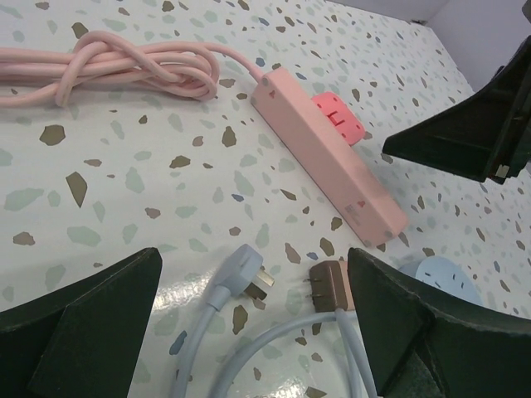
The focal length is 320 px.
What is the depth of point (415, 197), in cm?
40.6
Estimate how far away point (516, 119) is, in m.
0.228
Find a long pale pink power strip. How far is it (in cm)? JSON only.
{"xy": [177, 68], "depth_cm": 26.2}
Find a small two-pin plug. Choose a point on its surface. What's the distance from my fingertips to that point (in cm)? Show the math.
Where the fingertips would meet: pixel (252, 255), depth: about 14.8 cm
Small two-pin plug: pixel (241, 274), depth: about 22.5 cm
Forward = object depth - fingertip depth = 22.5 - 14.8 = 7.7 cm
Right of the fingertips: about -1.3 cm
Down from the fingertips: about 2.6 cm
Straight-line distance = sqrt(forward^2 + right^2 + down^2) = sqrt(7.7^2 + (-1.3)^2 + 2.6^2) = 8.2 cm
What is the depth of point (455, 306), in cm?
8.1
